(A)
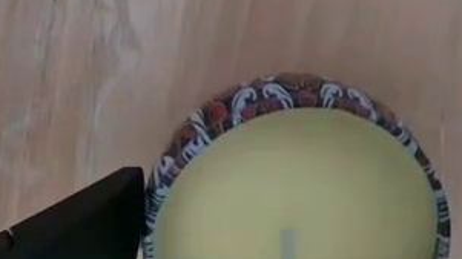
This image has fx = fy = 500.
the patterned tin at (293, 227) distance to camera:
10.4 cm
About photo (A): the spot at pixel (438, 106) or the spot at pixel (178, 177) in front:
the spot at pixel (178, 177)
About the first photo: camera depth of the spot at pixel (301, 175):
10.1 cm
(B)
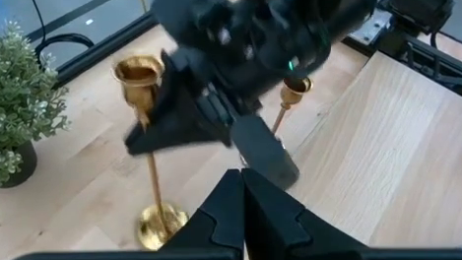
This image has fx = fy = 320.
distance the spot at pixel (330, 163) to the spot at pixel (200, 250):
28.3 cm
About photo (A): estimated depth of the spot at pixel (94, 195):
9.1 cm
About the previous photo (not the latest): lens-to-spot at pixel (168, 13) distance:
12.1 cm
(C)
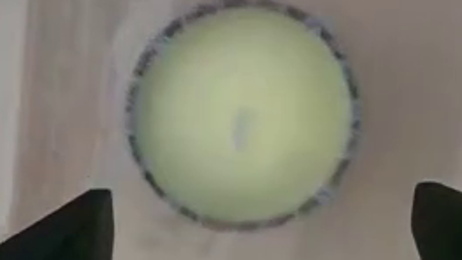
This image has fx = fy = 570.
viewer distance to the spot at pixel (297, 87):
14.5 cm
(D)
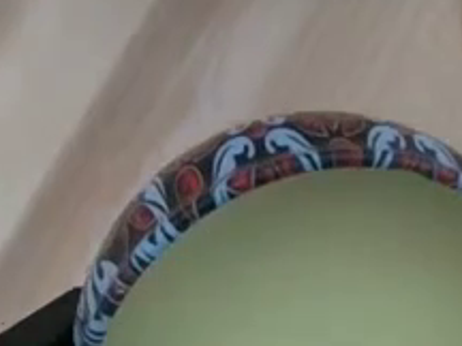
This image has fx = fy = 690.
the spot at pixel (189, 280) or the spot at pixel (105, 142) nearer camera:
the spot at pixel (189, 280)
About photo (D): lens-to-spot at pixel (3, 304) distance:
22.9 cm
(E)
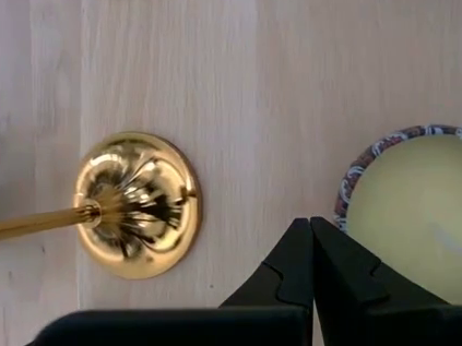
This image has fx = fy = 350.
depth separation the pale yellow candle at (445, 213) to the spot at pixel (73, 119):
24.7 cm
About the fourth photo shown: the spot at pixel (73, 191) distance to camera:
23.0 cm
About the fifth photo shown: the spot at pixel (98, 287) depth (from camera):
17.9 cm
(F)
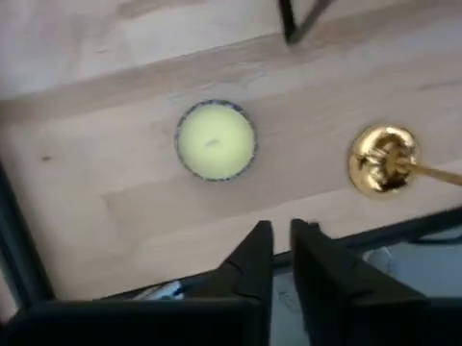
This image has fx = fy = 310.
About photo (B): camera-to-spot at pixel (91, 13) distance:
188.0 cm
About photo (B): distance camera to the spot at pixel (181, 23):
17.2 cm
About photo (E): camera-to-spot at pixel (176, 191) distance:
15.6 cm
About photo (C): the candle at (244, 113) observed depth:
14.6 cm
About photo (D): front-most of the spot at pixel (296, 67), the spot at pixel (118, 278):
the spot at pixel (118, 278)
